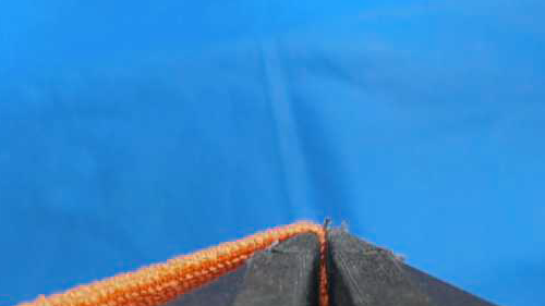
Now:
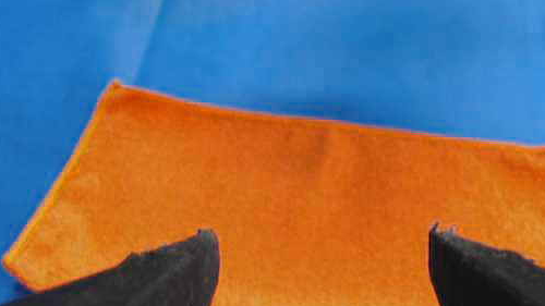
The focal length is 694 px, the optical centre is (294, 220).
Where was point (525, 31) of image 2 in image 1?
[266, 125]
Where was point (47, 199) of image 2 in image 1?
out of view
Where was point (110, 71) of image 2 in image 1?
out of view
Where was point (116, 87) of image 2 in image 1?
out of view
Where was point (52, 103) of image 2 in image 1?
out of view
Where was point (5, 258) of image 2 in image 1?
out of view
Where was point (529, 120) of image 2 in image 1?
hidden
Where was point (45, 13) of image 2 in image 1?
out of view
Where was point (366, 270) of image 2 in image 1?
out of view
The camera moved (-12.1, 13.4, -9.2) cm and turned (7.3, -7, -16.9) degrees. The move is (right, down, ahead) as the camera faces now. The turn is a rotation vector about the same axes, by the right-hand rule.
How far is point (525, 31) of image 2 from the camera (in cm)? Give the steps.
In image 1: (266, 125)
Lens distortion: small
With the camera's turn undone = (266, 125) rotated by (-7.3, 7, 16.9) degrees = (365, 221)
Parallax in y = 221 - 31 = 190 px
Pixels from centre = 221 - 220 = 1 px
Depth = (focal length × move down - pixels from centre × move ahead) / parallax = (694 × 13.4 - 1 × (-9.2)) / 190 = (9299.6 - (-9.2)) / 190 = 9308.8 / 190 = 49.0 cm
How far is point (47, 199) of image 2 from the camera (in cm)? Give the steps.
In image 1: out of view, so can't triangulate
Depth by eye ≈ 39.7 cm
